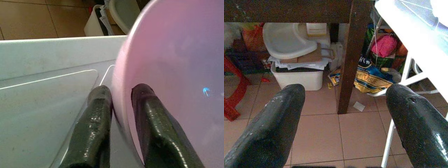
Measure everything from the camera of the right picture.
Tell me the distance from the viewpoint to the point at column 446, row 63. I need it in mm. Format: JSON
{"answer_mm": 193}
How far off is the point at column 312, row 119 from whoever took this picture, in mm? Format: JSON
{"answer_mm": 903}
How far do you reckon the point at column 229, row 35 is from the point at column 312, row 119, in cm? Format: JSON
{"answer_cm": 76.8}
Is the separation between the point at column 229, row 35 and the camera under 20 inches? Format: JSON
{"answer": false}
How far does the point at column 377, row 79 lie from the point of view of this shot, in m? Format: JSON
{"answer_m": 0.836}
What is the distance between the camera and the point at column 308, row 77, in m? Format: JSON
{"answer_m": 0.923}
